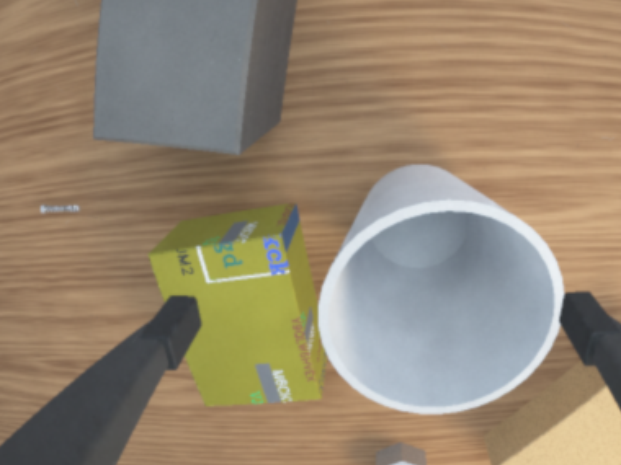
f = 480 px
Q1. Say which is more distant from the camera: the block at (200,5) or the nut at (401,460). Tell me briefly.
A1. Farther: the nut

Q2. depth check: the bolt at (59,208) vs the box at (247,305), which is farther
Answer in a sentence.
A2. I'd go with the bolt.

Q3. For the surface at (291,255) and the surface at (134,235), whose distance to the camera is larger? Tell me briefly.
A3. The surface at (134,235), by depth.

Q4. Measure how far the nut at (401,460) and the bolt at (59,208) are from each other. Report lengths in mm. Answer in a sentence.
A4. That's roughly 245 millimeters.

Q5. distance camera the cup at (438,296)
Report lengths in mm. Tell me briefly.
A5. About 205 millimeters from the camera.

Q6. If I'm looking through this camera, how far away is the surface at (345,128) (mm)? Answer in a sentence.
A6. Its depth is about 212 millimeters.

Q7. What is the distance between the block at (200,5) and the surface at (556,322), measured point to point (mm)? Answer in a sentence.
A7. The distance is about 147 millimeters.

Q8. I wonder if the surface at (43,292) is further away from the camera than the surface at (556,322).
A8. Yep.

